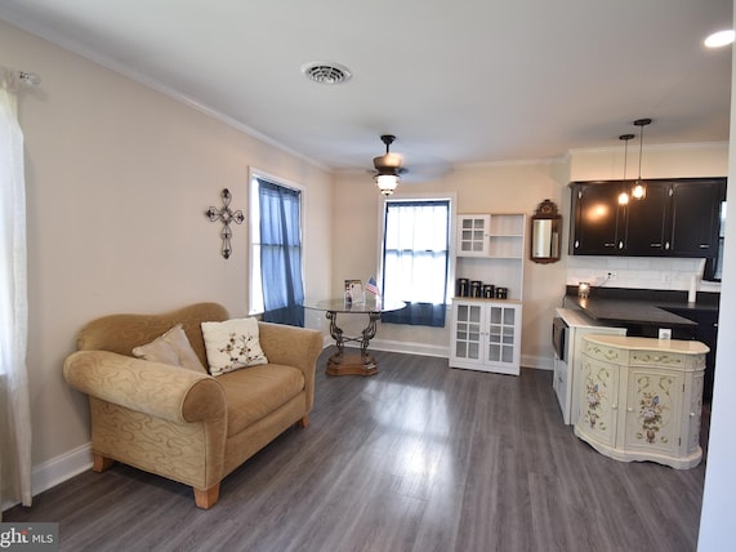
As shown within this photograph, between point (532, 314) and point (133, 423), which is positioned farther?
point (532, 314)

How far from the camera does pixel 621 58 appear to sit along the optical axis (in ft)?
6.71

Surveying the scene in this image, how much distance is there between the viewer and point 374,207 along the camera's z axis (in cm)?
505

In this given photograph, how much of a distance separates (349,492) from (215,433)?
838 mm

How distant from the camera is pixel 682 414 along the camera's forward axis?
227 centimetres

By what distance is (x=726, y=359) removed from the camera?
3.91 feet

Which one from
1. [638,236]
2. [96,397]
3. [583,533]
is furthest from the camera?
[638,236]

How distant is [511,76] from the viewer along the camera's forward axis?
232cm

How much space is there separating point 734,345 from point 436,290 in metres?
3.59

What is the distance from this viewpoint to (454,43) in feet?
6.49

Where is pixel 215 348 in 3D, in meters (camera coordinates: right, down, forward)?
(-1.14, 0.55, 2.73)

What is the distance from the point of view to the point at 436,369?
4.28m

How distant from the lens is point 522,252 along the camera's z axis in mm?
4217

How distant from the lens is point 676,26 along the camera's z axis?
1.73 metres

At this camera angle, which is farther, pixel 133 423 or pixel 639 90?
pixel 639 90

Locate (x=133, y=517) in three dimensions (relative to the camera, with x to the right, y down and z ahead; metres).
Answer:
(-1.21, 1.25, 1.89)

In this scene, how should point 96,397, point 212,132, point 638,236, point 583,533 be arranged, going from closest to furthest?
point 583,533, point 96,397, point 212,132, point 638,236

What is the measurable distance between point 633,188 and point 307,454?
394 cm

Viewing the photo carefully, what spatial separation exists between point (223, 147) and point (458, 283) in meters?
3.06

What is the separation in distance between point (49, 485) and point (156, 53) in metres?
2.62

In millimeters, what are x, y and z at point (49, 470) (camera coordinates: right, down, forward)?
(-1814, 1109, 2110)

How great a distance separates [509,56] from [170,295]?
2.84 m

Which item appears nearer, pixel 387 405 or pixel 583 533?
pixel 583 533
